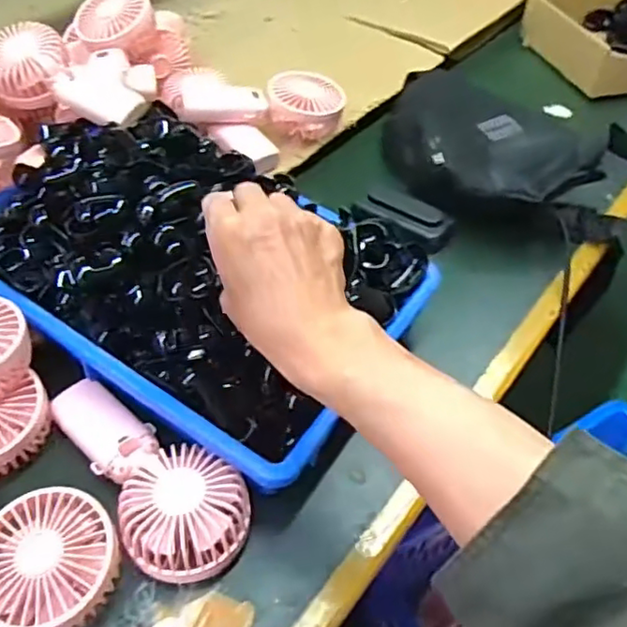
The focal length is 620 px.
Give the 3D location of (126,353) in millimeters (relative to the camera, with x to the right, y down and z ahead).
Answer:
(-141, 31, 461)

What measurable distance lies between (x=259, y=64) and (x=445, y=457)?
2.103 feet

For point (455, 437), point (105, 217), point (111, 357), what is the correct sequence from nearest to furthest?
1. point (455, 437)
2. point (111, 357)
3. point (105, 217)

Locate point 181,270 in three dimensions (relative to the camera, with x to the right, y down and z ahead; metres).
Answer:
(-0.105, -0.034, 0.486)

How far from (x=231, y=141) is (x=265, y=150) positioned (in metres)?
0.039

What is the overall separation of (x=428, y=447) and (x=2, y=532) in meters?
0.283

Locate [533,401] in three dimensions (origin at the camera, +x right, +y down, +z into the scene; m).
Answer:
(0.195, 0.078, 0.567)

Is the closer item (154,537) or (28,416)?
(154,537)

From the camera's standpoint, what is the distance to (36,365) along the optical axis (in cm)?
46.6

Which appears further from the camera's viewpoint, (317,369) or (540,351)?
(540,351)

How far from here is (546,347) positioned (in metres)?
0.582

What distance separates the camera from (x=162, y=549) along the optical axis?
0.390 m

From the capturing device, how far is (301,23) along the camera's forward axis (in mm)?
881

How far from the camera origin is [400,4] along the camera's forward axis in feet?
3.032

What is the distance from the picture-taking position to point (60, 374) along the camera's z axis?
48.0 centimetres

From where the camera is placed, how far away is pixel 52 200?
1.634 feet

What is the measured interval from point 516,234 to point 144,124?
0.398 m

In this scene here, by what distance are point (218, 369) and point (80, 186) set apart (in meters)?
0.201

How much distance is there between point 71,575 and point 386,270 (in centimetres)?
32.3

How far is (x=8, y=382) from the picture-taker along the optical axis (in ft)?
1.464

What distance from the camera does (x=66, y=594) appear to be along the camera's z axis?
0.368 metres

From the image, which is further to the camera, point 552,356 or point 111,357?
point 552,356

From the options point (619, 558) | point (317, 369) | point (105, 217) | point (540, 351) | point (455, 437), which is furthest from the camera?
point (540, 351)
